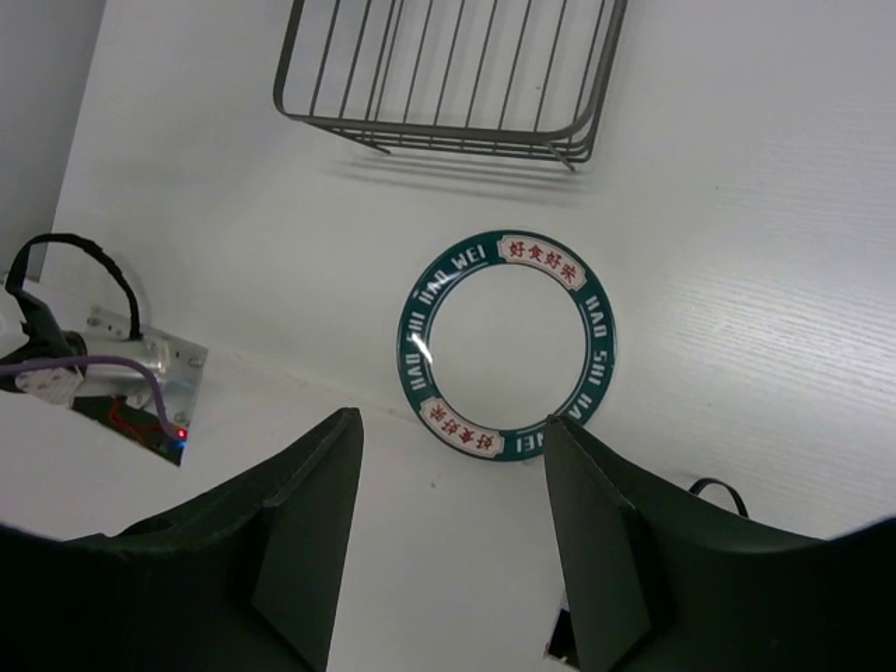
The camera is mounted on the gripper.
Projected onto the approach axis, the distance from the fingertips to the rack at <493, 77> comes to 0.390m.
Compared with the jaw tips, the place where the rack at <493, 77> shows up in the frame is higher.
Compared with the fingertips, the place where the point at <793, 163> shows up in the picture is higher.
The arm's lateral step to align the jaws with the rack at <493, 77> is 0.036m right.
